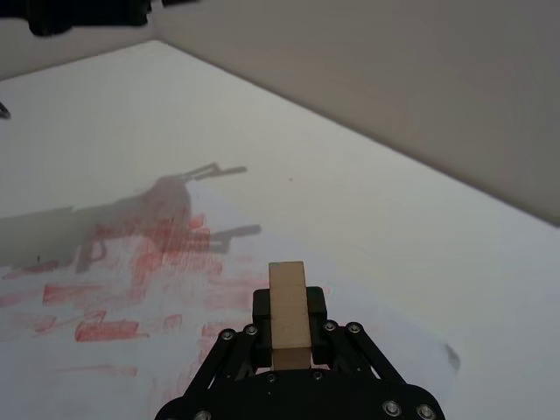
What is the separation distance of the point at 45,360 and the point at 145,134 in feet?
0.814

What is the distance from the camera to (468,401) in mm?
185

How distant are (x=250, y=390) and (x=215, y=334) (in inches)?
4.59

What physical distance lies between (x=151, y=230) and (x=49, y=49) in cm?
41.7

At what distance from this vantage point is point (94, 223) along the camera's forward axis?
0.285 meters

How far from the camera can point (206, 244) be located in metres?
0.268

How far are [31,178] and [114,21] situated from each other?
0.800 feet

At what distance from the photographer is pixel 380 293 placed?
0.764 ft

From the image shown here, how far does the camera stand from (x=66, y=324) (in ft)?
0.729

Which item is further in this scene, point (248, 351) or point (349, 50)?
point (349, 50)

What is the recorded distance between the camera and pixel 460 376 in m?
0.194

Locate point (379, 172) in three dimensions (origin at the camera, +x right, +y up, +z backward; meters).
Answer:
(0.091, 0.034, -0.314)

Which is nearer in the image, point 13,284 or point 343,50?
point 13,284

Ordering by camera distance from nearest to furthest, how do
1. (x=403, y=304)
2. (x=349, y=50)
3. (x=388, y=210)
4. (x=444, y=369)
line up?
(x=444, y=369) < (x=403, y=304) < (x=388, y=210) < (x=349, y=50)

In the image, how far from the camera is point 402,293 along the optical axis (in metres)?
0.232

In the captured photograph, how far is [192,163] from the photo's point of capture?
34.2cm

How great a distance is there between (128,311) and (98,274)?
4.3 cm

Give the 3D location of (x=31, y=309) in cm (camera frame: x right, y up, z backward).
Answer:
(-16.7, -6.7, -23.0)

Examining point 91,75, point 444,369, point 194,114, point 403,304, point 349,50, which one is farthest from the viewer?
point 91,75

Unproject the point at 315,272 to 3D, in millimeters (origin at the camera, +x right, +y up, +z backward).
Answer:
(26, -45, -247)

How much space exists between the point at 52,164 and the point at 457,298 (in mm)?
379

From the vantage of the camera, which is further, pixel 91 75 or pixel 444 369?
pixel 91 75

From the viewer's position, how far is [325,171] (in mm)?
320
